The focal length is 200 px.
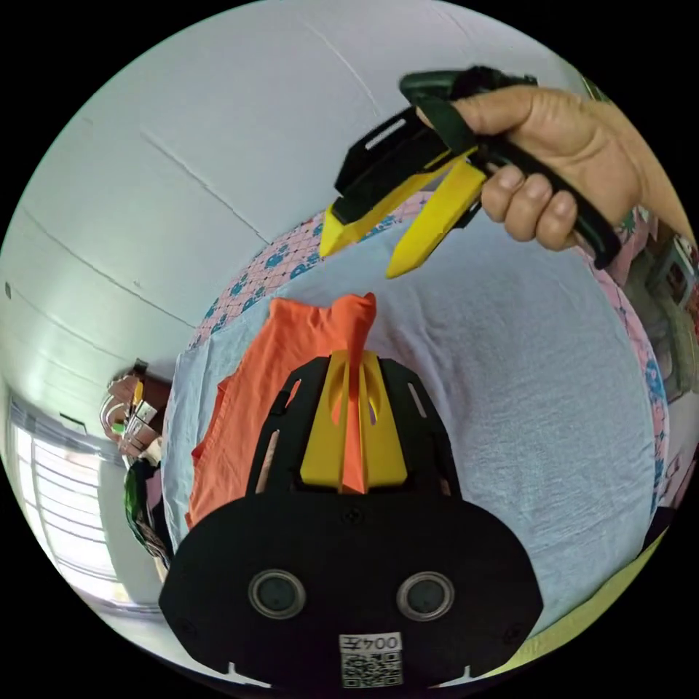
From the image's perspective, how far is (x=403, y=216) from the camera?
2.135 ft

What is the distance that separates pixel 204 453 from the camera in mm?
506

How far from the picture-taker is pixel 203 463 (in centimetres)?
50.1

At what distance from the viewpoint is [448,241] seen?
1.335 feet

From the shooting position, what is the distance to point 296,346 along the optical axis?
1.687ft
